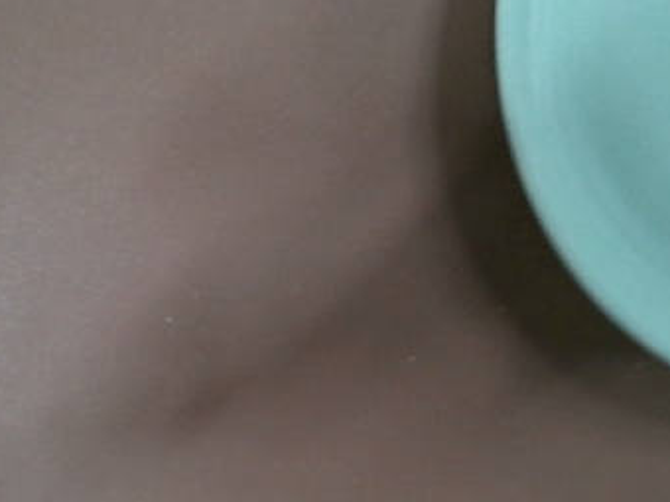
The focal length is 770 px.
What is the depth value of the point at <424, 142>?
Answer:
Its depth is about 215 mm.
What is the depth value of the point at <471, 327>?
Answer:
Its depth is about 223 mm.
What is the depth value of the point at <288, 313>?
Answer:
Its depth is about 216 mm.
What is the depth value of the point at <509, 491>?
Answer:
Its depth is about 229 mm.
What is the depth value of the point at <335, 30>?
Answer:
Its depth is about 209 mm.
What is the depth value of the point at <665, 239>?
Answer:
Its depth is about 219 mm.
